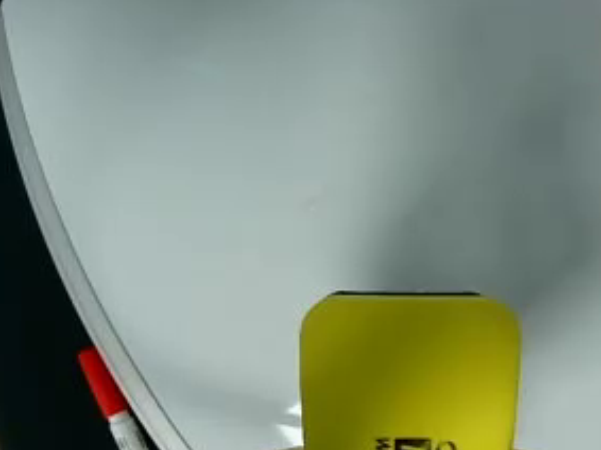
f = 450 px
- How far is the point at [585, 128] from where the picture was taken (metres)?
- The depth is 0.159 metres.
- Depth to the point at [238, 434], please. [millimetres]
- About 192 millimetres.
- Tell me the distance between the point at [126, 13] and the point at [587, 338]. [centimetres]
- That's roughly 29.1 centimetres.
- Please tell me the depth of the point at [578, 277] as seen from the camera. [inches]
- Depth: 6.2 inches.
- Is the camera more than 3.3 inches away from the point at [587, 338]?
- Yep.
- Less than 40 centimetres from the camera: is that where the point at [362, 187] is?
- Yep.
